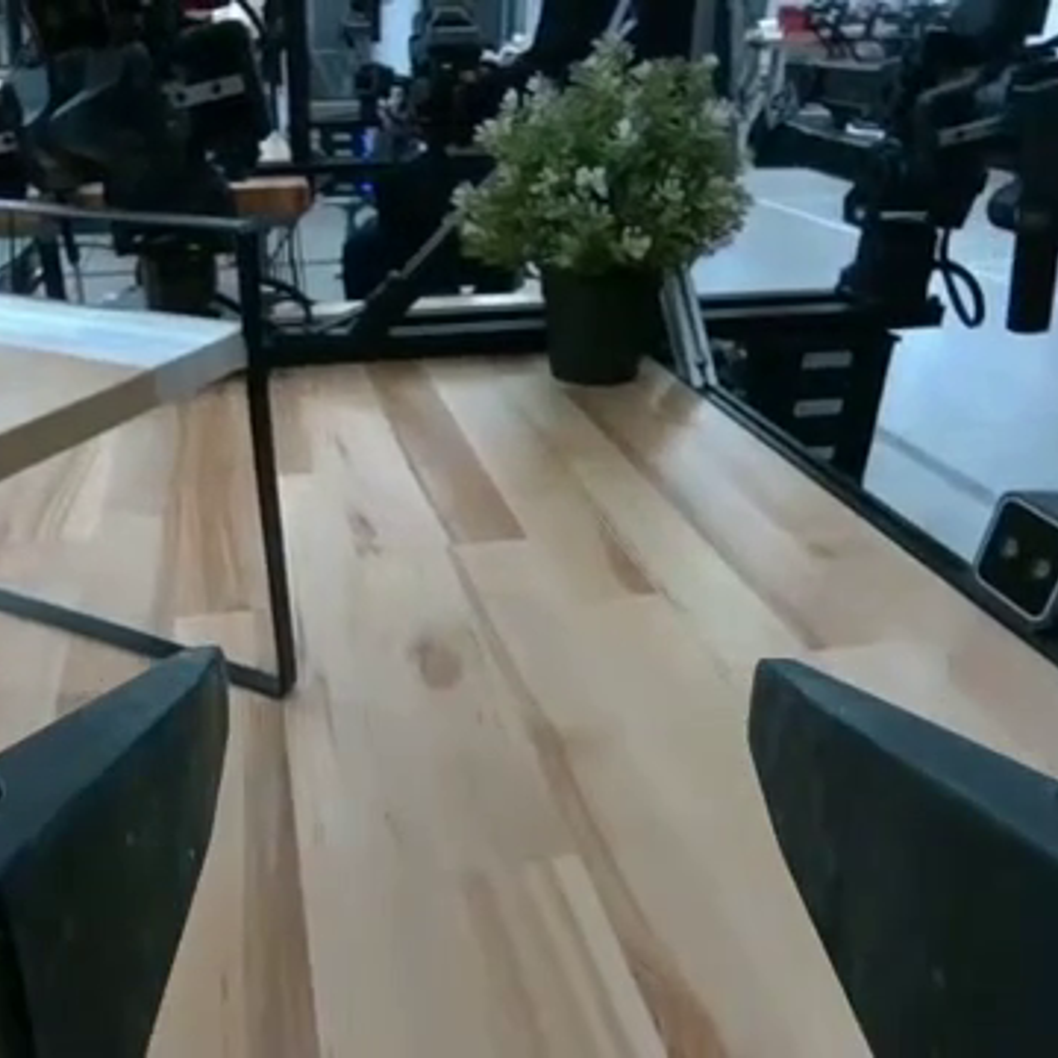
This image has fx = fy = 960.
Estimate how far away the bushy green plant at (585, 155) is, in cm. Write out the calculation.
Actual span ≈ 15.7 cm
Opposite edges: (496, 160), (739, 149)
Span in the image = sqrt((739 - 496)^2 + (160 - 149)^2) = 243 px
Depth = focal length * actual span / span in the image = 960 * 15.7 / 243 = 62.0 cm
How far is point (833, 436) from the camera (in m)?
0.854
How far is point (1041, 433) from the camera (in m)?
2.890
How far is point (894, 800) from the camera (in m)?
0.080
